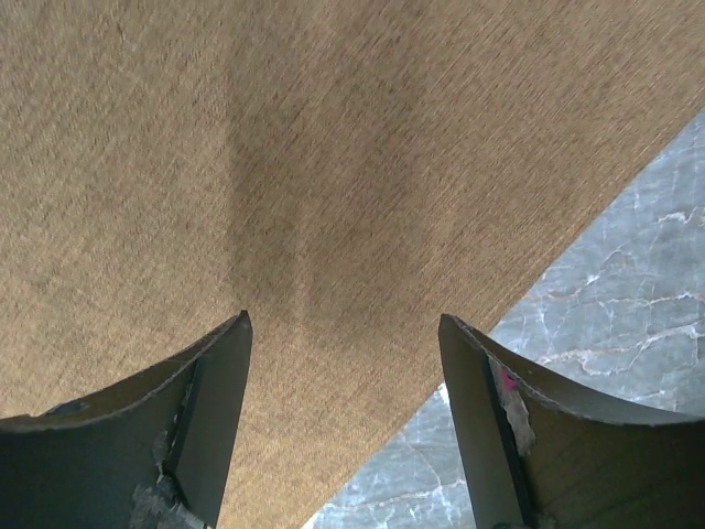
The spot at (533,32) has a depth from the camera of 14.4 cm.
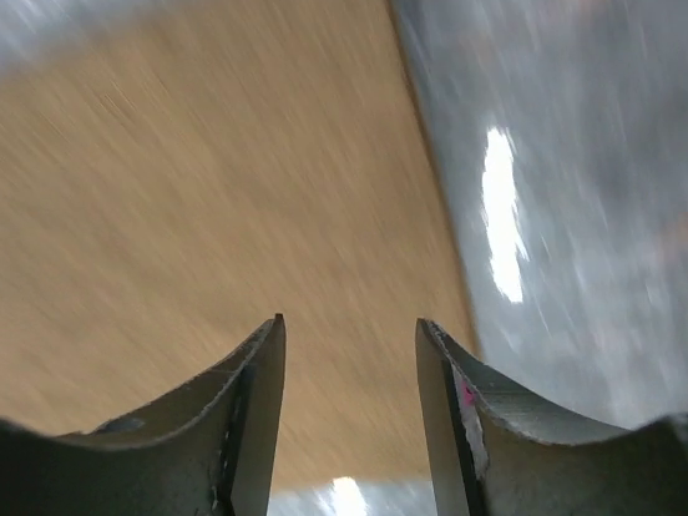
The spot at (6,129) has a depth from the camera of 21.8 cm.
